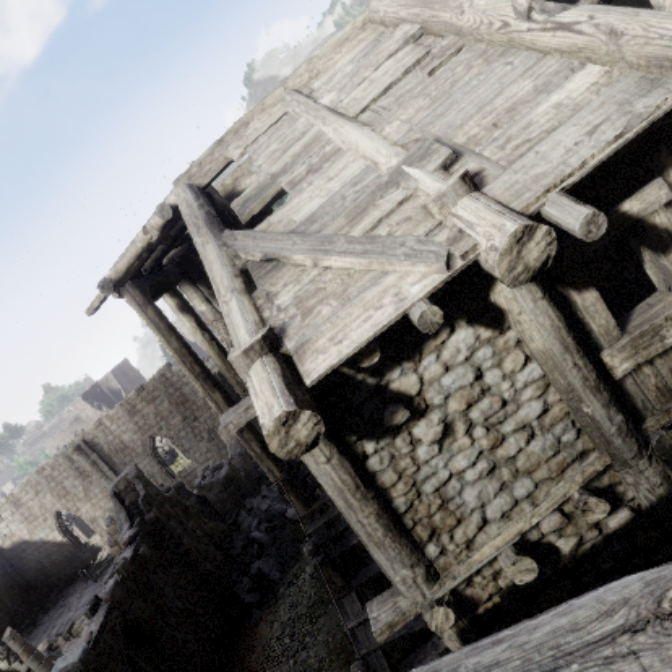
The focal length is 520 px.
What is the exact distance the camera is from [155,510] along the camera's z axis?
50.7 ft

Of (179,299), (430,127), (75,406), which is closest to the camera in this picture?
(430,127)

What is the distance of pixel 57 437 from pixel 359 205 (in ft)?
233

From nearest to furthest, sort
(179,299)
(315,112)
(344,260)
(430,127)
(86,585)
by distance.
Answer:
(344,260)
(430,127)
(315,112)
(179,299)
(86,585)

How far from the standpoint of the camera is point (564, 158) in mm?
4825

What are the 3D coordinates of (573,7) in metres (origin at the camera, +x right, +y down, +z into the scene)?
(2.50, -3.50, 5.87)

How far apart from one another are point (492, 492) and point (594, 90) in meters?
4.14

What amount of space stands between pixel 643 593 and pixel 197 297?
13.8 m

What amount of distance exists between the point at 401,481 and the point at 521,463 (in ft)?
4.26

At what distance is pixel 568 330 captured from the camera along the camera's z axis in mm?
5443

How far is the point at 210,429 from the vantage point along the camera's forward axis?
31.1 m

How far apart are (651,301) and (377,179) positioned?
331 centimetres

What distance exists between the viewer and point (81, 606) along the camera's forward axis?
87.9 ft

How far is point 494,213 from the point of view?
15.4 feet

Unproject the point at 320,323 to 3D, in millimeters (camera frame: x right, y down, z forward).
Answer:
(-178, -123, 5260)

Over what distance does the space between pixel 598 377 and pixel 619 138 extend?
2.28 m

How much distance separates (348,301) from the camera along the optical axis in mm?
5251

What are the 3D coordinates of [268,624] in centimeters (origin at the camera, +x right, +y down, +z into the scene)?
(-197, 823, 1453)

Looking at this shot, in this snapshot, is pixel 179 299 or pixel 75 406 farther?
pixel 75 406

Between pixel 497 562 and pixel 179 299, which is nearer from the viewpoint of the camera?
pixel 497 562

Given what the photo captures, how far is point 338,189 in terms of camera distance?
6.63m

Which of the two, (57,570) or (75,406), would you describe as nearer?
(57,570)

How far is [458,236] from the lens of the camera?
4.92 metres
